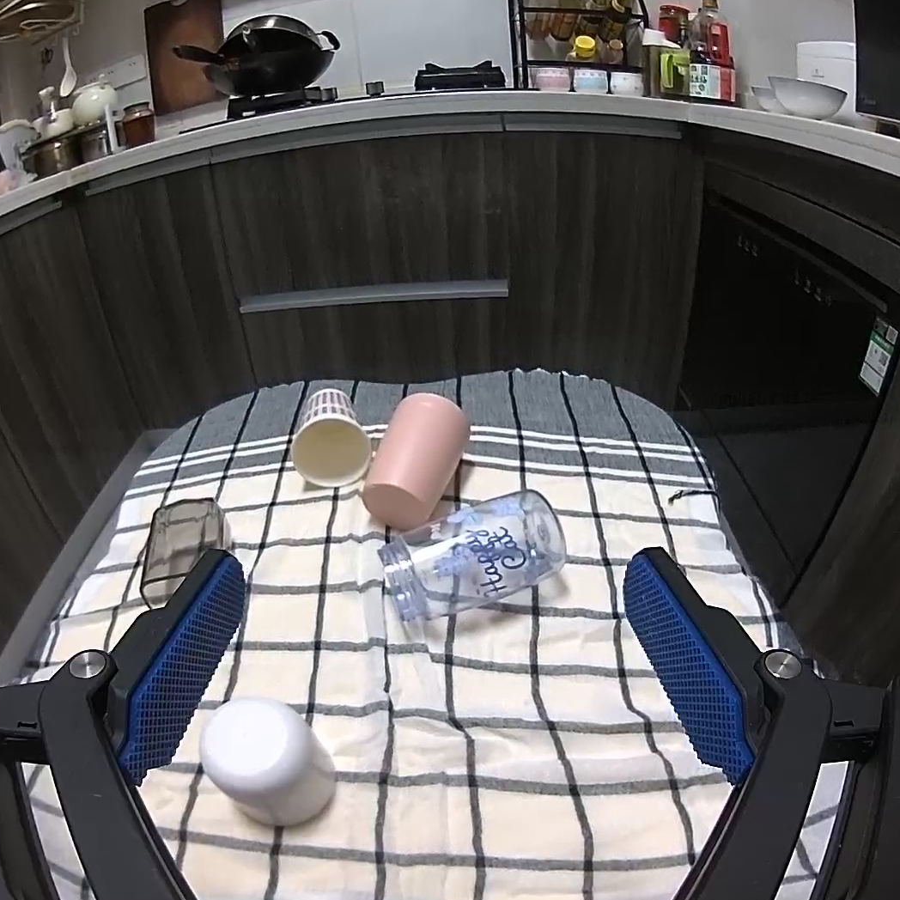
Operator: If this image were projected onto a see-through screen, is the white cup located at (x=261, y=757) on the left or right for viewers on the projector's side?
Robot: Left
Operator: In a horizontally flipped print of this photo, which half, left or right, should you tell a friend to check for the white cup located at (x=261, y=757)?
Robot: Right
Operator: If objects were handed over in order from the top of the image to the bottom, which of the white cup located at (x=261, y=757) or the paper cup located at (x=332, y=450) would be handed over last?
Robot: The white cup
